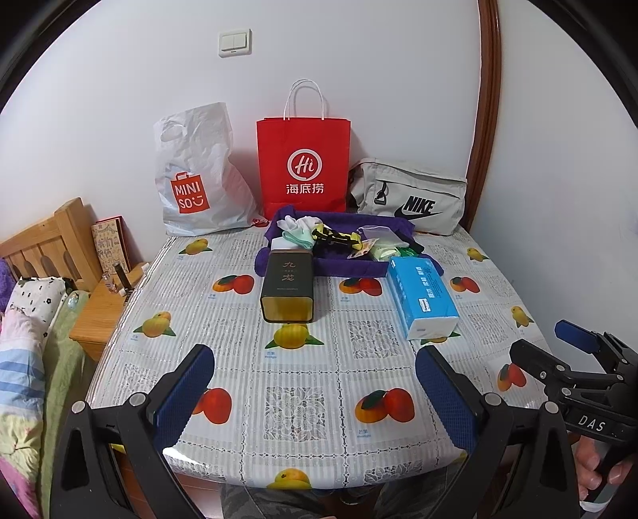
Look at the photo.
In this photo, does the table at (303,403) lie less than 0.12 m from the point the shot was taken from? True or false?
=> false
In this photo, does the blue tissue pack at (423,296) lie less than 0.3 m from the point the shot was taken from? True or false?
=> false
In this photo, does the purple cloth at (339,266) lie less than 0.2 m from the point the shot was taken from? True or false?
=> false
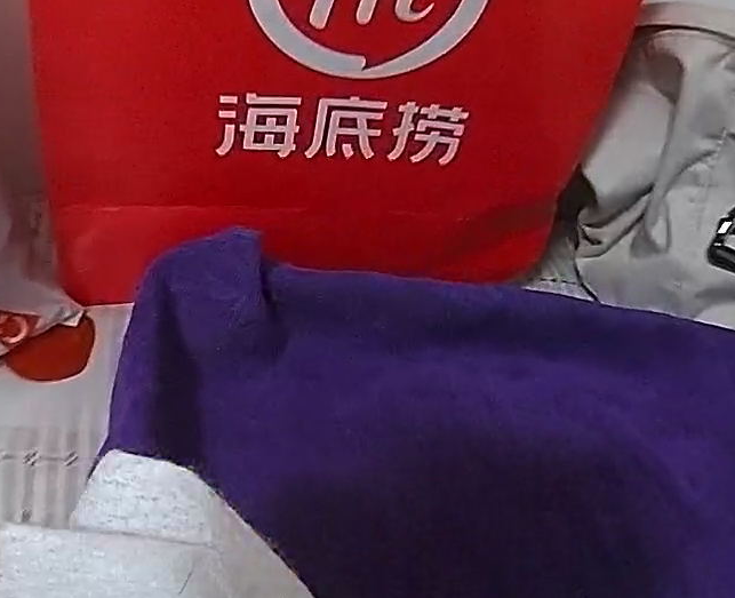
In this photo, does pixel (524,432) lie less than 0.13 m from the point the shot was taken from? True or false?
=> false
In this photo, does pixel (565,500) lie less than 0.5 m from the point the shot was taken from? True or false?
=> true
In this photo, does pixel (104,295) lie less than 0.1 m from the point the shot was taken from? True or false?
=> false
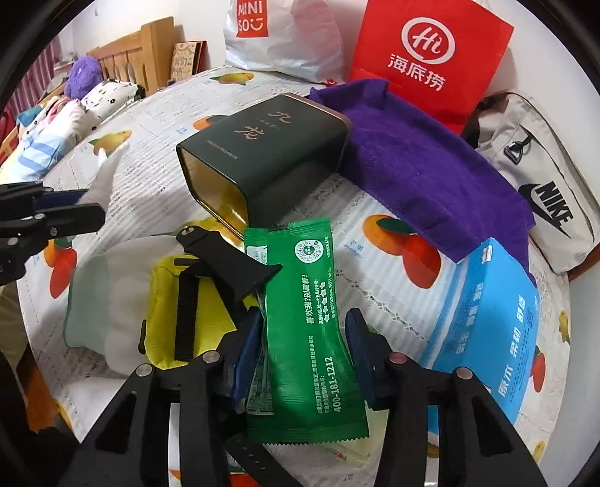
In this photo, does the green packet at (300,318) lie less than 0.06 m from the point the shot was taken from? True or false?
=> false
In this photo, does the pouch at (203,300) lie less than 0.3 m from the point the shot was taken from? True or false?
=> true
In this photo, does pixel (150,416) lie less than 0.09 m from the point the shot was taken from? True or false?
=> true
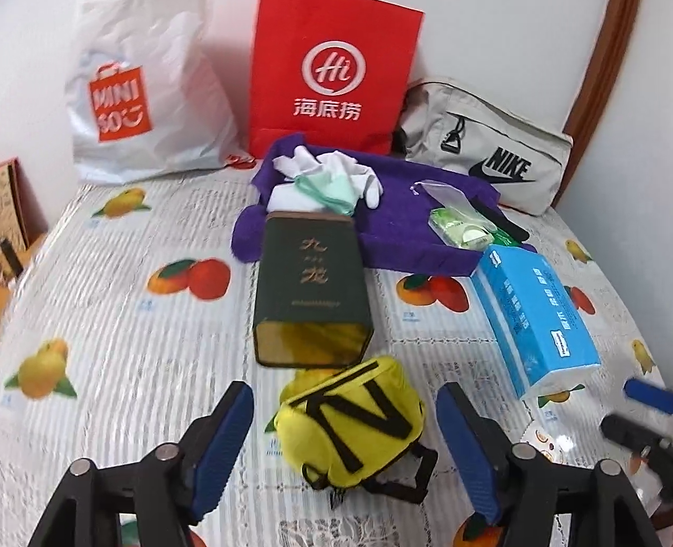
In this photo, does the white plastic bag at (141,86) lie less than 0.2 m from the point the shot was taken from? True or false?
=> false
In this photo, does the yellow pouch at (351,427) lie less than 0.13 m from the point the shot was taken from? True or false?
=> false
In this photo, does the red paper bag at (330,81) lie less than 0.2 m from the point the shot was taken from? True or false?
=> false
